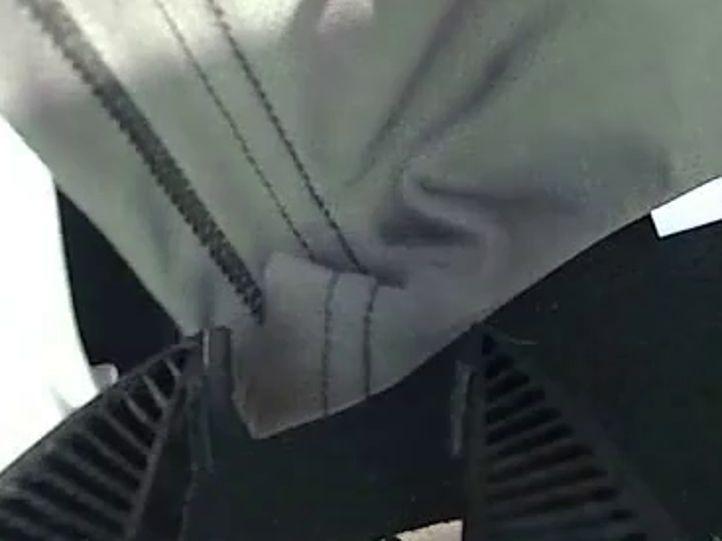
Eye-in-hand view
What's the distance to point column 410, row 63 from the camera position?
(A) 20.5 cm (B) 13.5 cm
(B)
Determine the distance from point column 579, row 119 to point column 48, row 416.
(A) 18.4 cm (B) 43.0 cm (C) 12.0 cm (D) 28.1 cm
(C)
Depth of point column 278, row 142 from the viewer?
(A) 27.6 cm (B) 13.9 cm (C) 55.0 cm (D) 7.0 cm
(B)
